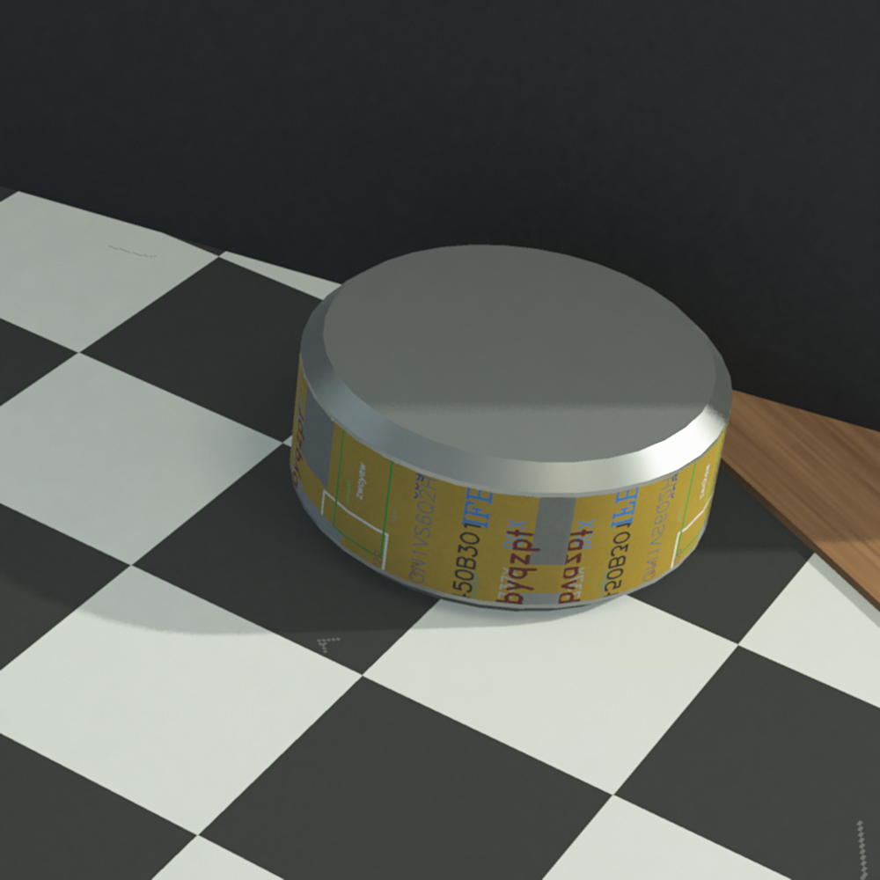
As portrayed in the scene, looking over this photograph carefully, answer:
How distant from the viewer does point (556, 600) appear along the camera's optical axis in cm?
47.9

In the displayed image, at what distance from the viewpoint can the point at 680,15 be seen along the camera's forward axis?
51.2cm

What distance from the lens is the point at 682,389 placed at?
0.490 meters

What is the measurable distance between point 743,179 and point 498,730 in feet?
0.450

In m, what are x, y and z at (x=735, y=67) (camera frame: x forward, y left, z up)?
(0.513, -0.060, 0.075)

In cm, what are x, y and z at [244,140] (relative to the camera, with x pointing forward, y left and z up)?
(56.4, 4.3, 6.6)

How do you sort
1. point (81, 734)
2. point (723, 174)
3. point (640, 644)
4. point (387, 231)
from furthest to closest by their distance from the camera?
1. point (387, 231)
2. point (723, 174)
3. point (640, 644)
4. point (81, 734)

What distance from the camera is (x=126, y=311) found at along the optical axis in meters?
0.555

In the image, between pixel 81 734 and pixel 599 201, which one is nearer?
pixel 81 734

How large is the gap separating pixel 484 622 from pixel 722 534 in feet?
0.196

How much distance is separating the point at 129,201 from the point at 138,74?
0.033m

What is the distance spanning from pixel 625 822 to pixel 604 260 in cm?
15.0

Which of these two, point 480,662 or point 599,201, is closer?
point 480,662

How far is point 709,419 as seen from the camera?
1.591ft

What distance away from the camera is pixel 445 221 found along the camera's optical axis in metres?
0.556

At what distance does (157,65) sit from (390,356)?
11.2 cm

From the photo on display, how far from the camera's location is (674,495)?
47.9cm

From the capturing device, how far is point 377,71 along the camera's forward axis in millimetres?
543

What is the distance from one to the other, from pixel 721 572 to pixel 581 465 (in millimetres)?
51

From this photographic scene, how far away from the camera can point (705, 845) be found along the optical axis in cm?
43.7

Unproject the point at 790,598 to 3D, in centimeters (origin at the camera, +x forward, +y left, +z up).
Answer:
(49.7, -6.8, -3.1)

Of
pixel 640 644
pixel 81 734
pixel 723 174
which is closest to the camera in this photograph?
pixel 81 734
